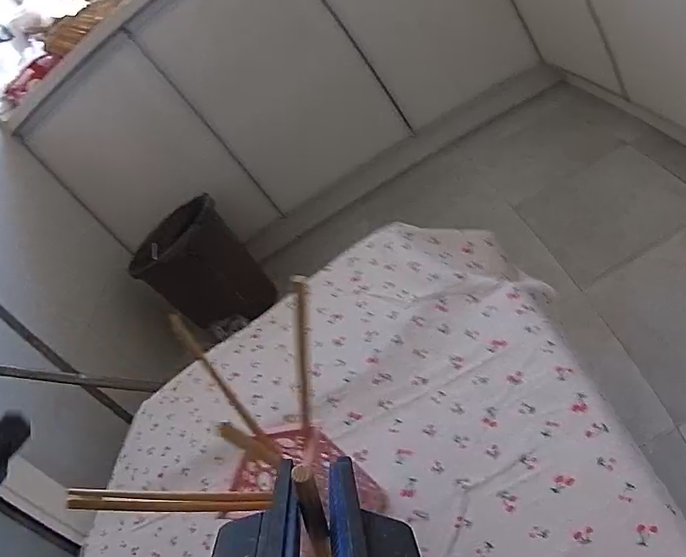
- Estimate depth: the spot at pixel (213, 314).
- about 47.7 in
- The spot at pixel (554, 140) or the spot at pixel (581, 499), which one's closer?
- the spot at pixel (581, 499)
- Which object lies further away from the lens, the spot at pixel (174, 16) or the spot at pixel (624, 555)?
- the spot at pixel (174, 16)
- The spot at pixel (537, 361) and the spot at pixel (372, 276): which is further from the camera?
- the spot at pixel (372, 276)
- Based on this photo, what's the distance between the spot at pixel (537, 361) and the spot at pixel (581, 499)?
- about 5.3 in
